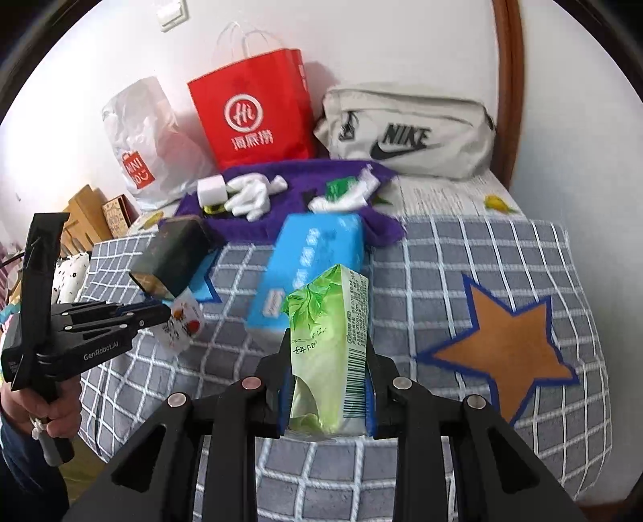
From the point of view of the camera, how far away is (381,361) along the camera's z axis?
0.301 feet

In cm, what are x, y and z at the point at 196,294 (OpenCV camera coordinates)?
(-17.8, 2.8, 30.4)

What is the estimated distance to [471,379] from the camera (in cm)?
17.8

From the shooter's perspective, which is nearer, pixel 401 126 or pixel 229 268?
pixel 229 268

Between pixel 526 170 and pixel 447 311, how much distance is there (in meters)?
0.514

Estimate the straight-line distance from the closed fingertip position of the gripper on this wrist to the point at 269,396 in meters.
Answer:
0.060

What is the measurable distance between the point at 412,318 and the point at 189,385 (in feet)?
0.812

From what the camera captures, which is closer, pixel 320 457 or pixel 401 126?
pixel 320 457

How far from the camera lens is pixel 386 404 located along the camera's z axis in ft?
0.230

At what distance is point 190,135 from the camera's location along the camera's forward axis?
54.0 centimetres

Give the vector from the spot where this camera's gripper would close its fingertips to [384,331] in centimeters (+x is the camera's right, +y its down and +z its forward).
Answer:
(5.5, 2.0, 10.2)

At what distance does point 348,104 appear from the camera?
15.50 inches

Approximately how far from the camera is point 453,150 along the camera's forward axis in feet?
1.244

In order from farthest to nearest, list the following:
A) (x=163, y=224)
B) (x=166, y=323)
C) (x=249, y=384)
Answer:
(x=163, y=224), (x=166, y=323), (x=249, y=384)

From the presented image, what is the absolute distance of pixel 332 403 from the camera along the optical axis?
0.078m

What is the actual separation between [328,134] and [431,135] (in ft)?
0.690

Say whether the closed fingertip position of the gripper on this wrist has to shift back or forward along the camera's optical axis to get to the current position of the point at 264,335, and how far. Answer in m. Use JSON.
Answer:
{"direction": "forward", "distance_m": 0.074}

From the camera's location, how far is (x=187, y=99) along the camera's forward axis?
0.466m

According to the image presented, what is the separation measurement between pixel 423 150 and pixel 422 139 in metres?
0.022

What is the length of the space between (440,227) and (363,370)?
279 mm

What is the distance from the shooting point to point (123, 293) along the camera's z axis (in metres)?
0.331

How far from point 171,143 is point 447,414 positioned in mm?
618

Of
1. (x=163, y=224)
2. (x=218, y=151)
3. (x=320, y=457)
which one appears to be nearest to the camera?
(x=320, y=457)

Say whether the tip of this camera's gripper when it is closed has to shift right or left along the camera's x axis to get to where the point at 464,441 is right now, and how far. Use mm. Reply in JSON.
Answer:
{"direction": "right", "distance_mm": 39}

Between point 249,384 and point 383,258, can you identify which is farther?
point 383,258

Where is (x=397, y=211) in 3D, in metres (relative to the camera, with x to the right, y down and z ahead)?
(0.109, -0.095, 0.364)

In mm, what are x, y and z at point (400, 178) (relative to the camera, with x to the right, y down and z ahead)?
(138, -180, 429)
